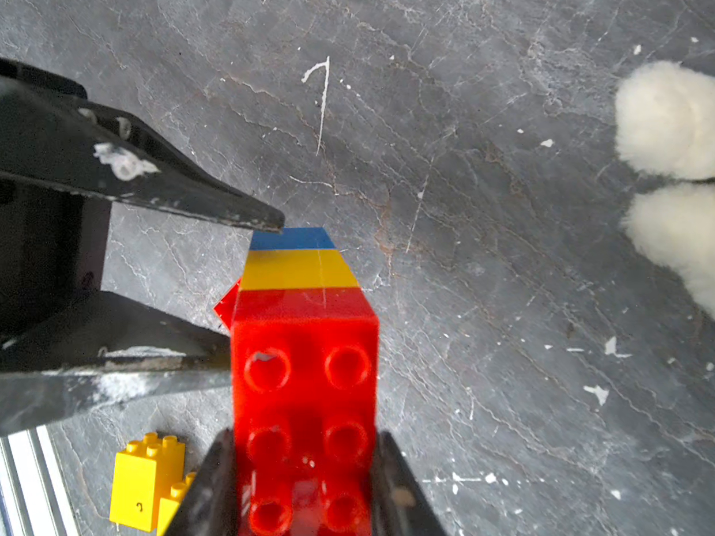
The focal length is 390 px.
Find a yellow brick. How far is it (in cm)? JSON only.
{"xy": [149, 469], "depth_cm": 24.5}
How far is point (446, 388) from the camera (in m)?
0.23
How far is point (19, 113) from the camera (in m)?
0.09
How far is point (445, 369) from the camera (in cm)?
23.0
